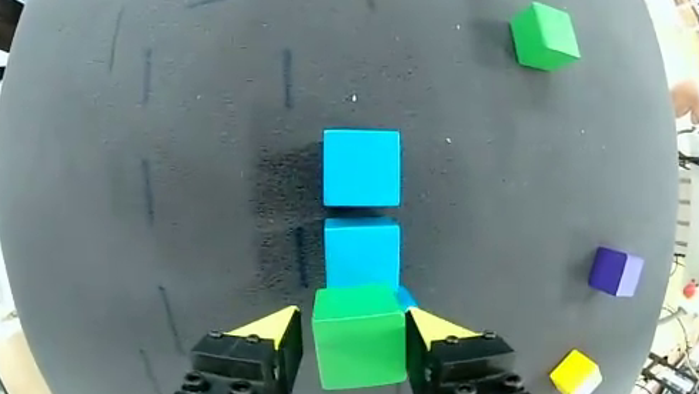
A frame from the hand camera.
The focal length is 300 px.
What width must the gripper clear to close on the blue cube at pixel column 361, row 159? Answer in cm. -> That'd be about 3.0 centimetres.
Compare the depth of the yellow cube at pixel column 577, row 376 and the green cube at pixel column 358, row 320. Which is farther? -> The yellow cube is further away.
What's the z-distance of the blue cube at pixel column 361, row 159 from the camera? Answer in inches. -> Depth: 4.5 inches.
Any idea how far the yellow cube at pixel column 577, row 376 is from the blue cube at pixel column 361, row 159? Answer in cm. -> Straight line: 22.2 centimetres.
